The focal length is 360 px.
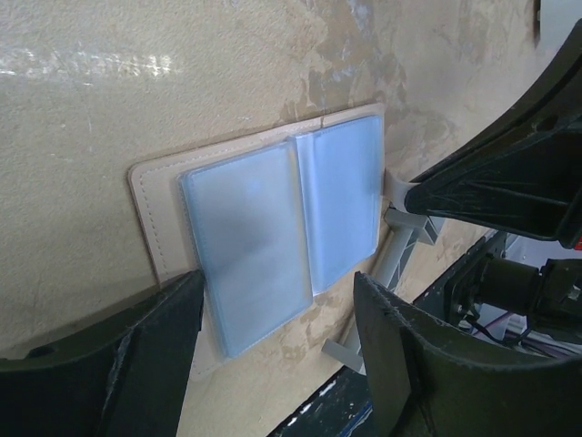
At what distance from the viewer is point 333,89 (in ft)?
0.63

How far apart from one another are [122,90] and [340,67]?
0.12m

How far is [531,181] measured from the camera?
0.18 meters

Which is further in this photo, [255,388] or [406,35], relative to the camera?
[406,35]

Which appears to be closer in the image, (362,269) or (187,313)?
(187,313)

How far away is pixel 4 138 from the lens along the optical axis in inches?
3.86

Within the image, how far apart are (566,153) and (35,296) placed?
228mm

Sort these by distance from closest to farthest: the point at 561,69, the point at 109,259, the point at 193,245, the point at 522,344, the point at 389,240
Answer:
the point at 109,259
the point at 193,245
the point at 561,69
the point at 389,240
the point at 522,344

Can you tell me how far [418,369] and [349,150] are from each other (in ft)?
0.49

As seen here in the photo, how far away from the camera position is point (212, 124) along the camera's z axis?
0.14m

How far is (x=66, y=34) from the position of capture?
10.3 centimetres

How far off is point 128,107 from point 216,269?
0.238 ft

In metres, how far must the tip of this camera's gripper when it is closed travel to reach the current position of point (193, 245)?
0.04

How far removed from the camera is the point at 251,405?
20.3 cm

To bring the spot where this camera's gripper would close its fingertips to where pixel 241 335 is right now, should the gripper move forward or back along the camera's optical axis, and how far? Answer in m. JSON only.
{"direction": "forward", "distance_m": 0.026}

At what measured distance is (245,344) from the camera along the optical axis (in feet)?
0.58

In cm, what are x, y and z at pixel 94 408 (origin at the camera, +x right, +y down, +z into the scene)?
(-3.8, 3.5, 6.6)

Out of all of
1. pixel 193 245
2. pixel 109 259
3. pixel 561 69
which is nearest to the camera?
pixel 109 259

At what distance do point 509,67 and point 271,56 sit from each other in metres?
0.36

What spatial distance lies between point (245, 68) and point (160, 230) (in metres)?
0.08

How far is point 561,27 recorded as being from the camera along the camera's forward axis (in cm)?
41.9

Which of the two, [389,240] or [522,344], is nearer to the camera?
[389,240]

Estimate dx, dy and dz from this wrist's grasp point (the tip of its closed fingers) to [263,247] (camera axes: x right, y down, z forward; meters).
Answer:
(-0.008, -0.012, 0.022)

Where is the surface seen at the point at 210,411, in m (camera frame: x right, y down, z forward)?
(-0.044, 0.097, 0.180)

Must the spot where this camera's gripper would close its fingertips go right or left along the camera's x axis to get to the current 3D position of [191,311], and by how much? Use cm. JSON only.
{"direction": "left", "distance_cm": 3.0}

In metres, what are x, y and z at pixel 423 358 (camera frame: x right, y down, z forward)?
(0.025, 0.027, 0.071)

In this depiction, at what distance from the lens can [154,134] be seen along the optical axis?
12.8 centimetres
